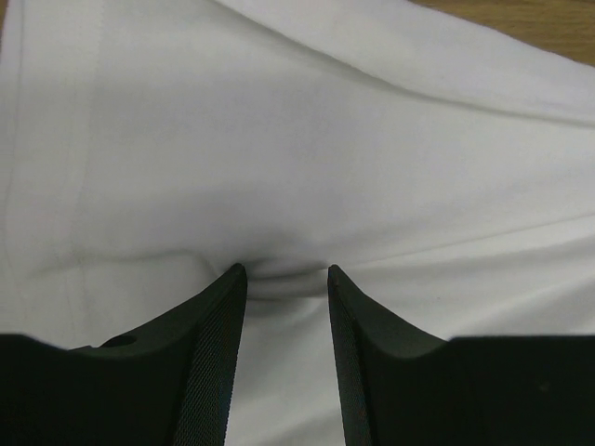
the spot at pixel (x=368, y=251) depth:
16 cm
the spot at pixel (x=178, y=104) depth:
13 cm
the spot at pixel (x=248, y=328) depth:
16 cm
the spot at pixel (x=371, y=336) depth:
8 cm
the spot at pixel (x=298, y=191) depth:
15 cm
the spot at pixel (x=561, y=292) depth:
19 cm
